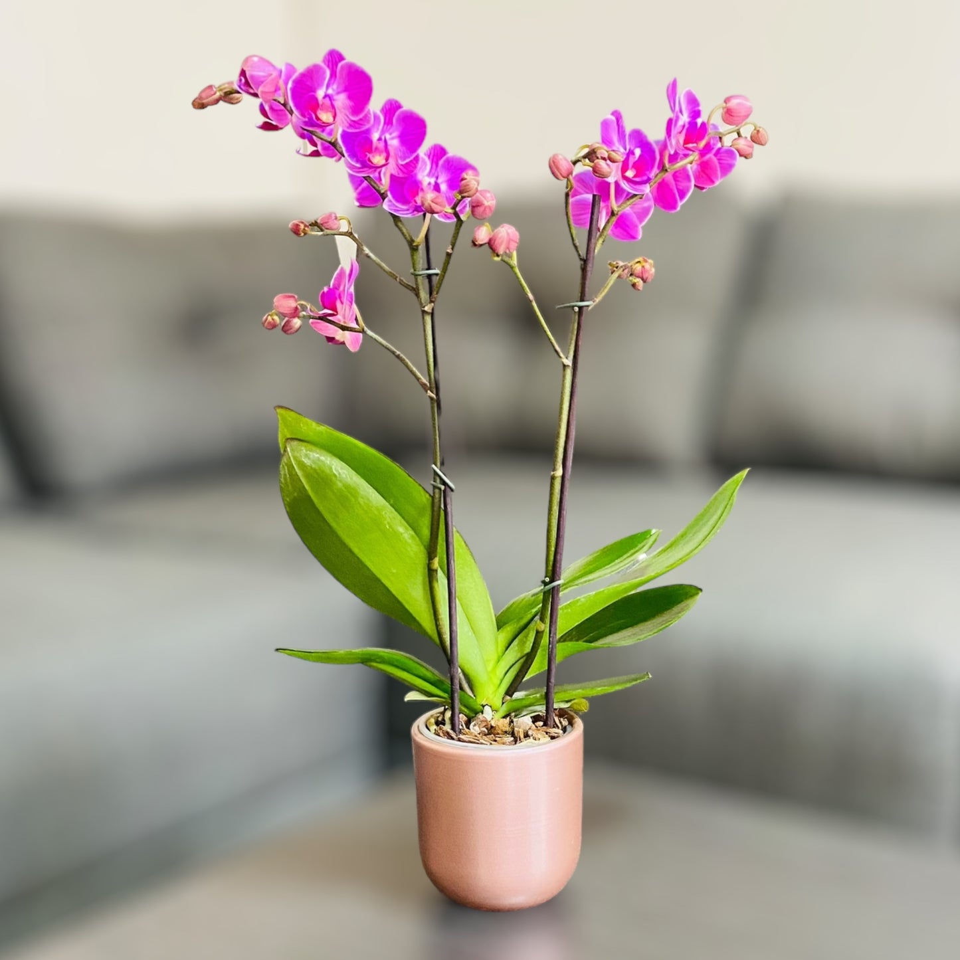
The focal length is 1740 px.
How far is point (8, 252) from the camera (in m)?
2.319
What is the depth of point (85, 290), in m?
2.383
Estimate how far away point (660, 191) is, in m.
1.055
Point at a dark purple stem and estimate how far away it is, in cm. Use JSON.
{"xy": [569, 448], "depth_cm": 104.6}
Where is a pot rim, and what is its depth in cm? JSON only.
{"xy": [496, 747], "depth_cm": 105.5}
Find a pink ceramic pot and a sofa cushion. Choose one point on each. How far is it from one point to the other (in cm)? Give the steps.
Pink ceramic pot: pixel (499, 817), depth ≈ 105.5 cm
Sofa cushion: pixel (527, 364), depth ≈ 261.8 cm
Gap across the image ≈ 38.4 cm
Depth gap = 261.8 - 105.5 = 156.3 cm
Total distance = sqrt(gap across the image^2 + depth gap^2) = sqrt(38.4^2 + 156.3^2) = 160.9 cm
